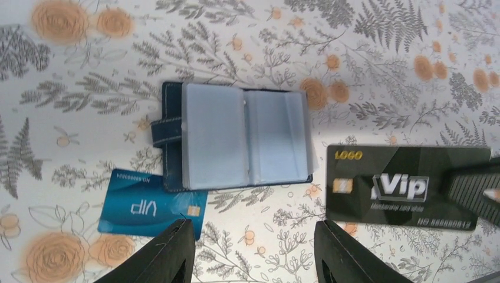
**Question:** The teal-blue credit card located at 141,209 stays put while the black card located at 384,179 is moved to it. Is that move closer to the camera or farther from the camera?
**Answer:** Farther.

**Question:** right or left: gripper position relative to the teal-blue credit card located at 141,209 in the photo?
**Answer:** Right.

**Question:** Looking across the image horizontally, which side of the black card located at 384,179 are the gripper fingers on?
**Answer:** Left.

